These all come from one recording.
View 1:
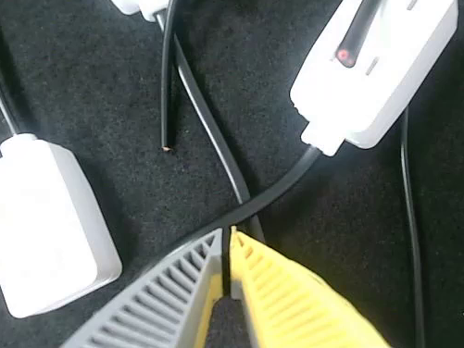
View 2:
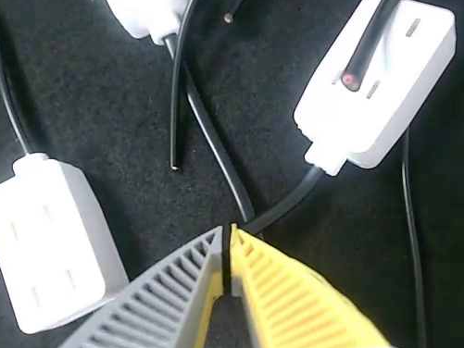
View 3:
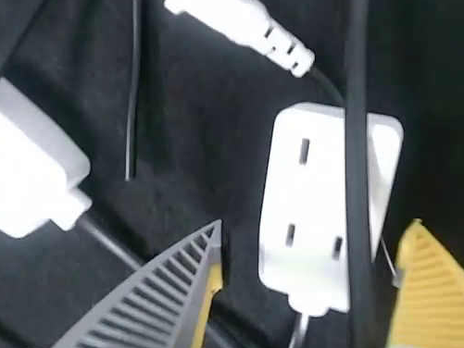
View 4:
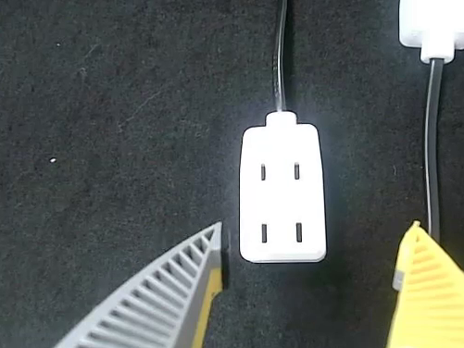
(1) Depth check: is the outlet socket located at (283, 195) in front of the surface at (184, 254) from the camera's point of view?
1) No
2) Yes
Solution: 1)
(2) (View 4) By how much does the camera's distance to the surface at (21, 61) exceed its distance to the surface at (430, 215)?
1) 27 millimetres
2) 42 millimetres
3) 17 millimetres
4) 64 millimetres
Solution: 2)
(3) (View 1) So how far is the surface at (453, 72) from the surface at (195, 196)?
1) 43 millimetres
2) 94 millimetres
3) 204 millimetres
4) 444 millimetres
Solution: 2)
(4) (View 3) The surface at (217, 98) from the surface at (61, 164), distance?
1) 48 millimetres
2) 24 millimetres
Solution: 1)
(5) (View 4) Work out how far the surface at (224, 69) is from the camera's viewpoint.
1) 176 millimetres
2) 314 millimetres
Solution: 1)
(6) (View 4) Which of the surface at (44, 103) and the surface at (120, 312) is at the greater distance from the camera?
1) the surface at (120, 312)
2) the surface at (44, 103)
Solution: 2)
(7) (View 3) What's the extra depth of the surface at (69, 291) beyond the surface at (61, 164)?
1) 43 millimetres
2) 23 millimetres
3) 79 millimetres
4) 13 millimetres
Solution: 2)
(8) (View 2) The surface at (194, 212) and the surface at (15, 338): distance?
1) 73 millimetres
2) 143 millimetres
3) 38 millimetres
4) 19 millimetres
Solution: 1)
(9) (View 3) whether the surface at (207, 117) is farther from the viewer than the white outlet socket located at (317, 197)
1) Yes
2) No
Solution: 1)
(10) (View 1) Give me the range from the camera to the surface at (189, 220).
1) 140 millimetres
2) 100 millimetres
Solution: 1)
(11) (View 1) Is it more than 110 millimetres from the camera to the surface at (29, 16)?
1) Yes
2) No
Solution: 1)
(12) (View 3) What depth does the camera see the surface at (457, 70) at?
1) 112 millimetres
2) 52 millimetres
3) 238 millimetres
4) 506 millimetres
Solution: 1)
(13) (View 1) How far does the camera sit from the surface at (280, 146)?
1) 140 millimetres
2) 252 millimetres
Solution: 1)
